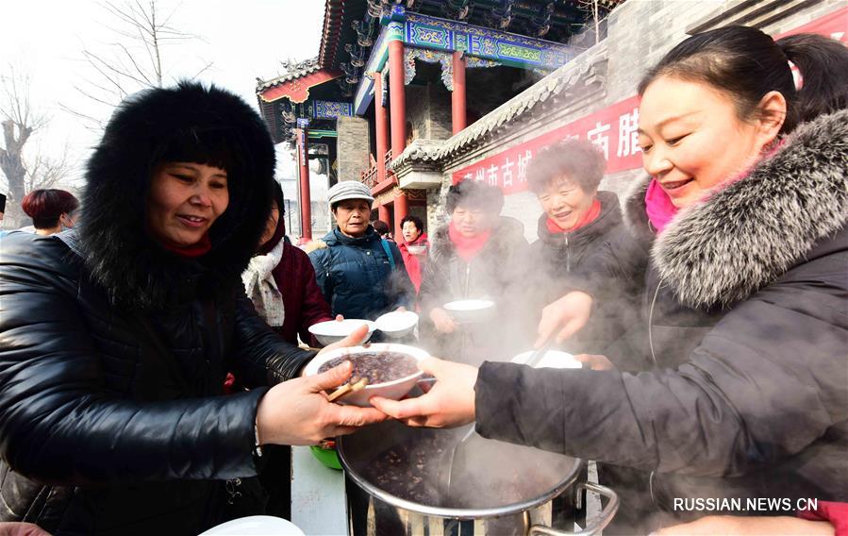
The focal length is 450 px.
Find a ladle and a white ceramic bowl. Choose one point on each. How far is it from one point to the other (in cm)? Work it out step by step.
Ladle: at (470, 433), depth: about 68.0 cm
White ceramic bowl: at (376, 388), depth: about 58.0 cm
Difference across the image: about 16.3 cm
Depth difference = 68.0 - 58.0 = 10.0 cm
Distance = sqrt(difference across the image^2 + depth difference^2) = sqrt(16.3^2 + 10.0^2) = 19.1 cm
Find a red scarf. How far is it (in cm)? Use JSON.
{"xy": [580, 222], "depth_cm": 116.0}
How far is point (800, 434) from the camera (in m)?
0.43
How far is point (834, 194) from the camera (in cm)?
45.2
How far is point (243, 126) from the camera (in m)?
0.74
